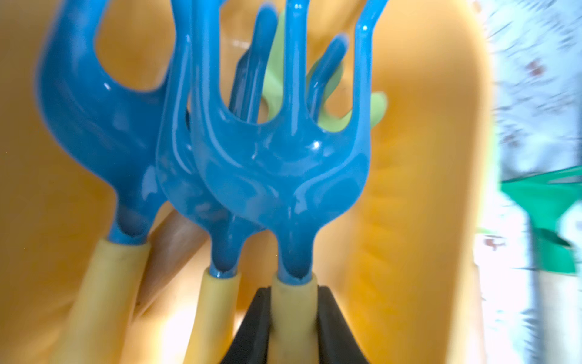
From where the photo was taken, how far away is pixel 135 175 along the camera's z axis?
88mm

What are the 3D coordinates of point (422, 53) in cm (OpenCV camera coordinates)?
(5.9, -5.4, 9.1)

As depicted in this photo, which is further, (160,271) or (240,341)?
(160,271)

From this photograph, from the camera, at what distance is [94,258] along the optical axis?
0.08 m

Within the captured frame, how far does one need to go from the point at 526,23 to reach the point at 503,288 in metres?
0.19

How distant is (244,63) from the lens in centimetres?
10.7

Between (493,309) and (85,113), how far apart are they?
0.840 ft

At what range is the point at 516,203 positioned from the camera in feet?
0.49

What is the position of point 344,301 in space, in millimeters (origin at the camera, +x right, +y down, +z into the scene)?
(34, 70, 128)

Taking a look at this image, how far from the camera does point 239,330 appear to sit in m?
0.07

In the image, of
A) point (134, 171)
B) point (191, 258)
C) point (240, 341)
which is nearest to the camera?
point (240, 341)

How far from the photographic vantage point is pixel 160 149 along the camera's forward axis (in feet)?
0.27

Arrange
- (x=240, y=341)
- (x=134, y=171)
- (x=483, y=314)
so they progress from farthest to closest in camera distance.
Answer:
(x=483, y=314) > (x=134, y=171) > (x=240, y=341)

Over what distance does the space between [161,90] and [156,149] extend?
2.4 centimetres

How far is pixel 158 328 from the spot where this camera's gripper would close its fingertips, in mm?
81

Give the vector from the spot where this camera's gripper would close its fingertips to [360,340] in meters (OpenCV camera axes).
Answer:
(0.041, 0.037, 0.024)

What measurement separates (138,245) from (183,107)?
59 millimetres

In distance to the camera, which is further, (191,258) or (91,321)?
(191,258)

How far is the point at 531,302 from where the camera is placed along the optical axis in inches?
5.93

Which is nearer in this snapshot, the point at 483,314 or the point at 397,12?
the point at 397,12

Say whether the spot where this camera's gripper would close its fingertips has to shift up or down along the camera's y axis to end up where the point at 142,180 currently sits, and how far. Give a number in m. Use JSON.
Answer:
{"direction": "up", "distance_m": 0.051}

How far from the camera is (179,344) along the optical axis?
0.12 meters

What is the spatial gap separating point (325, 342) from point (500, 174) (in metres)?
0.17

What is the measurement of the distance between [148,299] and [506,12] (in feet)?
0.98

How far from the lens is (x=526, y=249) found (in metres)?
0.15

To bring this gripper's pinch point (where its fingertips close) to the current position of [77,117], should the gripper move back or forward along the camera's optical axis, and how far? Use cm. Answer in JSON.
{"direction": "back", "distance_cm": 2.3}

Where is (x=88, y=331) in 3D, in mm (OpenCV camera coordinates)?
(-75, 52, 76)
